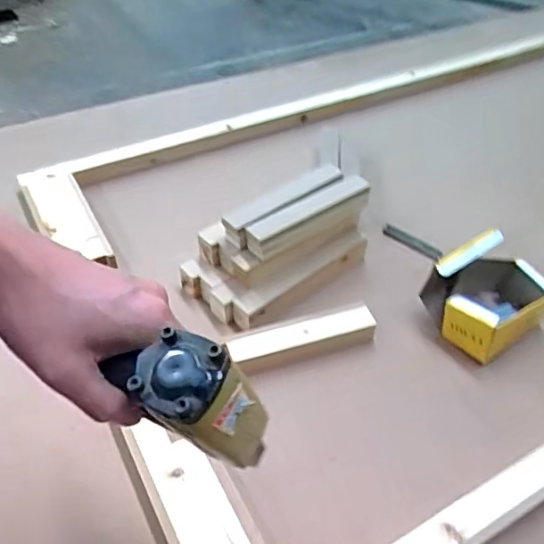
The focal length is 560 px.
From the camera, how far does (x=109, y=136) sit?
3.577 ft

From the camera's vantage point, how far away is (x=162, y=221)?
37.84 inches

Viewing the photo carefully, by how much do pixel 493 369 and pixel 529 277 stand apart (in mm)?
126

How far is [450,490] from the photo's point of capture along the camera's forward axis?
559 millimetres

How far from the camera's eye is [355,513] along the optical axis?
53.0 centimetres

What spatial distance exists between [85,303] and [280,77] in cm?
103.4

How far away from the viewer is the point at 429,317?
737mm

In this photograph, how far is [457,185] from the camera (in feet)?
3.619

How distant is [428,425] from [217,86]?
82.3 centimetres

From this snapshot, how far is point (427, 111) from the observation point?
113.6cm

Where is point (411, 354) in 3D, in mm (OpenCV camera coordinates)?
(174, 103, 692)

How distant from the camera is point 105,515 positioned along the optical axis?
0.547 metres

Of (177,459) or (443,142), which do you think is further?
(443,142)

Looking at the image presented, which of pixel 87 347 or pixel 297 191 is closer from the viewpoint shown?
pixel 87 347

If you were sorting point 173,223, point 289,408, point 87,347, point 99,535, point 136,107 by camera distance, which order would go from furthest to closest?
point 136,107 → point 173,223 → point 289,408 → point 99,535 → point 87,347

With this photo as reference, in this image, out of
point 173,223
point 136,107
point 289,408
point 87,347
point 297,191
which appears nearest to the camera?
point 87,347

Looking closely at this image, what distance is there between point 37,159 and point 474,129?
0.861m

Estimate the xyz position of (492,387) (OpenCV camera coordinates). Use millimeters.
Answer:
(266, 139, 668)

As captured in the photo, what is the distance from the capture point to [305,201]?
72.3cm

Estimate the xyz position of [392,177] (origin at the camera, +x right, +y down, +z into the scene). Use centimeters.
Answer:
(23.1, -18.0, 106.2)

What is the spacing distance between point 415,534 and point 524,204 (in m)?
0.798

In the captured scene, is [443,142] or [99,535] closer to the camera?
[99,535]

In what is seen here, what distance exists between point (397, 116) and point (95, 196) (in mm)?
608
